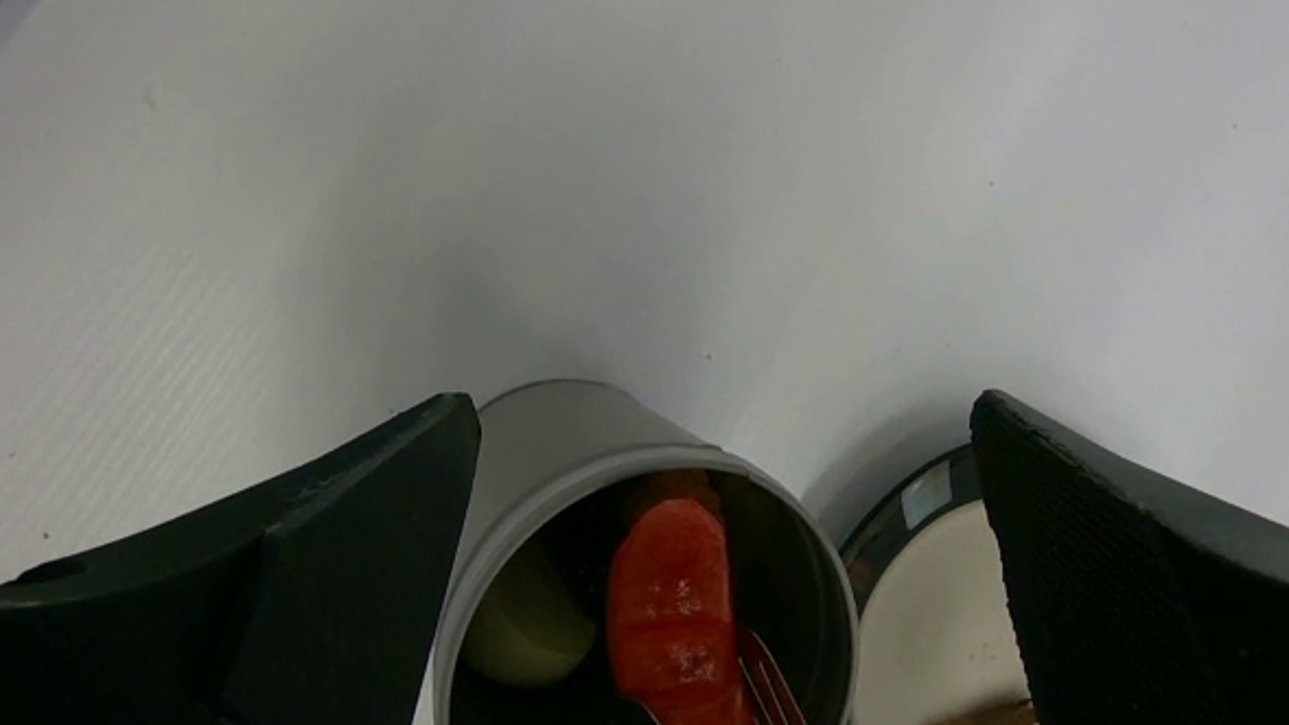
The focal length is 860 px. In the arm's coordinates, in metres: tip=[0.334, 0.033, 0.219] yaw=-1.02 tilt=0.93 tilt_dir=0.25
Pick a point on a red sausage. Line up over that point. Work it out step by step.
Red sausage: pixel (679, 620)
Spot straight below the gripper: (539, 353)
Offset right in the picture ~ 0.003 m
Offset up in the picture ~ -0.048 m
Picture right, in the arm's axes = (cos(yaw), sin(yaw)) = (cos(-1.02), sin(-1.02)) = (0.523, -0.852)
Picture up, in the arm's axes = (-sin(yaw), cos(yaw)) = (0.852, 0.523)
Move = offset right * picture right + offset up * picture up = 0.003 * (0.523, -0.852) + (-0.048) * (0.852, 0.523) = (-0.039, -0.028) m
New position = tip + move = (0.334, 0.033) + (-0.039, -0.028) = (0.295, 0.005) m
Distance to move = sqrt((-0.039)**2 + (-0.028)**2) = 0.048 m
Lined up before moving (within 0.02 m)? 0.048 >= 0.02, so no
